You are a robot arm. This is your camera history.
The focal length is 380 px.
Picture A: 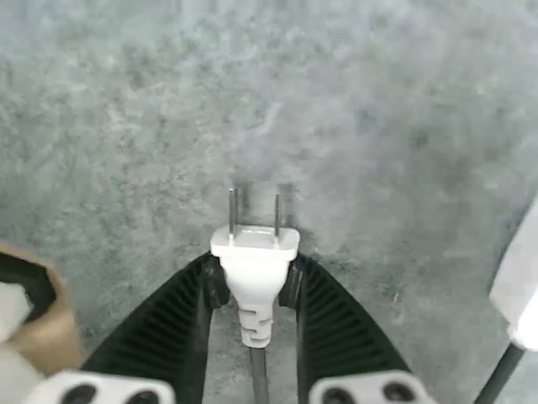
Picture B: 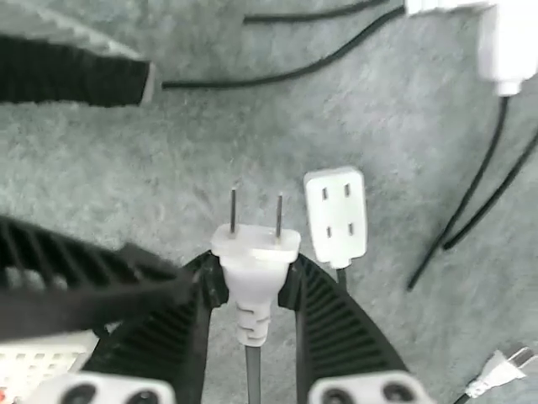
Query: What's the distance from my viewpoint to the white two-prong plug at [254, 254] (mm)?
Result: 112
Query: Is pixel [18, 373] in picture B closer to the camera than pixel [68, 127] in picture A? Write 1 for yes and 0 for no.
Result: 0
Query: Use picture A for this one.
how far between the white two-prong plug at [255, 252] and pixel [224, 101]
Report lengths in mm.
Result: 41
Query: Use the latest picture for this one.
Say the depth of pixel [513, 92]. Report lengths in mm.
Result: 187
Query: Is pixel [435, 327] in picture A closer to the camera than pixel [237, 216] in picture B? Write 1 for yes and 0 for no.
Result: 1
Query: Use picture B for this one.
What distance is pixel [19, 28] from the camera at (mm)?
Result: 88
